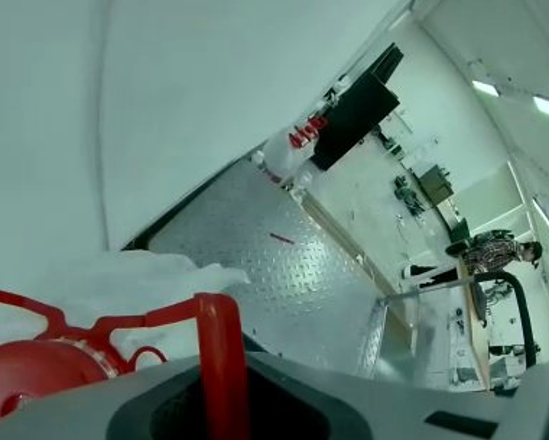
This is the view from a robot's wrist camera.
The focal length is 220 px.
- the surface at x=135, y=223 camera distance: 53.1cm
- the surface at x=126, y=84 depth from viewpoint: 21.3cm
- estimated depth of the surface at x=54, y=128: 15.7cm
- the surface at x=249, y=49 vs the surface at x=305, y=181 farther: the surface at x=305, y=181
- nearer item, the surface at x=230, y=45 vs the surface at x=360, y=171: the surface at x=230, y=45
